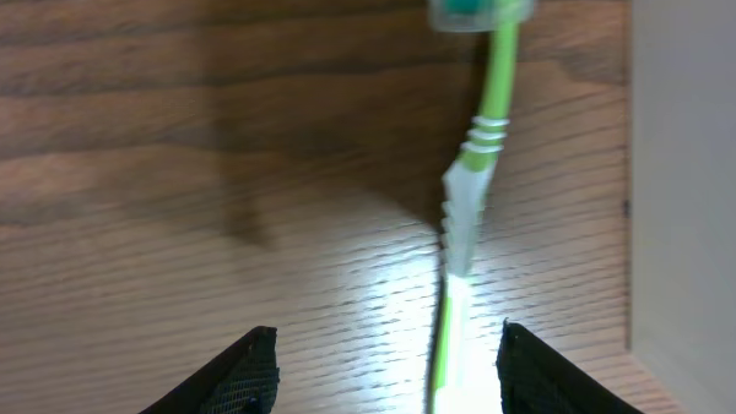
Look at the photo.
the spot at pixel x=312, y=397 compared to the spot at pixel x=466, y=65, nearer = the spot at pixel x=466, y=65
real distance the spot at pixel x=466, y=65 to the spot at pixel x=288, y=162 = 0.056 m
measured distance the spot at pixel x=97, y=339 to the spot at pixel x=491, y=261 = 0.128 m
